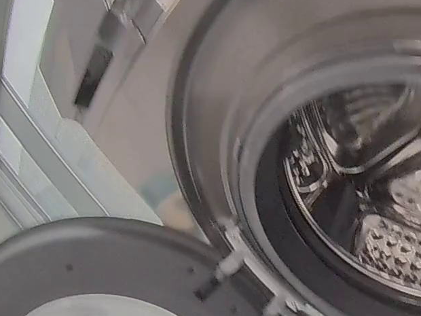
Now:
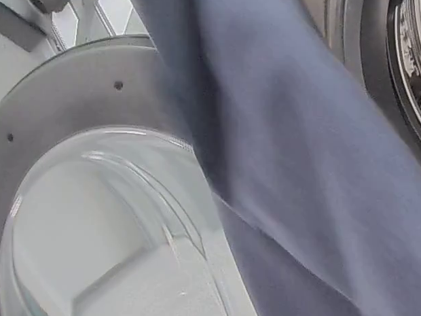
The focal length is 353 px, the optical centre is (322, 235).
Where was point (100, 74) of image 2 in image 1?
[52, 258]
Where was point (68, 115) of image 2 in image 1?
[31, 294]
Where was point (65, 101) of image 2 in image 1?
[25, 283]
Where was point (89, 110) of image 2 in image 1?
[48, 288]
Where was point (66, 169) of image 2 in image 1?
out of view
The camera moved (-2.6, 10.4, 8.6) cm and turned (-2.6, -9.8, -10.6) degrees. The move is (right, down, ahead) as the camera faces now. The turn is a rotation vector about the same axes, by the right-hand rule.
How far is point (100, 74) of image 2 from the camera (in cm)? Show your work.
Same point in image 1: (52, 258)
Lens distortion: too large to triangulate
Estimated depth ≈ 26.1 cm
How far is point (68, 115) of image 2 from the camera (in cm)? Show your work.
Same point in image 1: (31, 294)
Lens distortion: too large to triangulate
Estimated depth ≈ 26.9 cm
